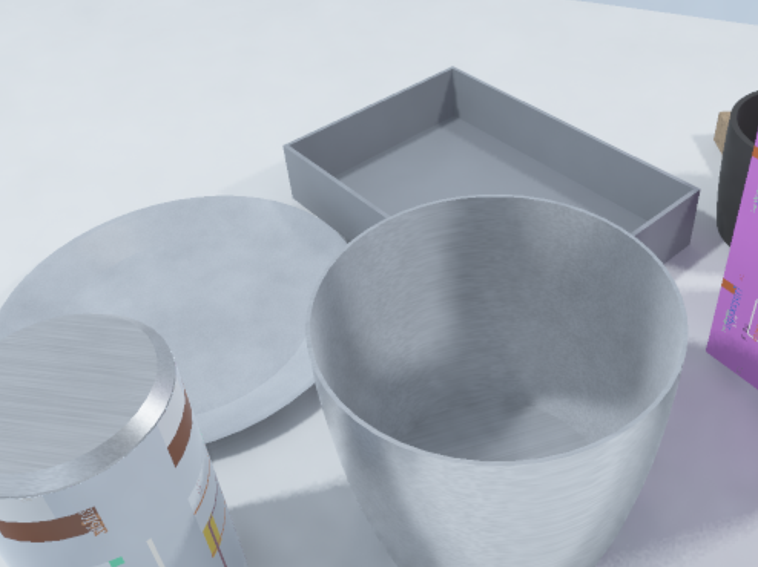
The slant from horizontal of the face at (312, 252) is 20 degrees.
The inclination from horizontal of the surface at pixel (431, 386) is 78 degrees.
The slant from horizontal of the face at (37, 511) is 90 degrees.
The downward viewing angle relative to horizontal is 42 degrees.
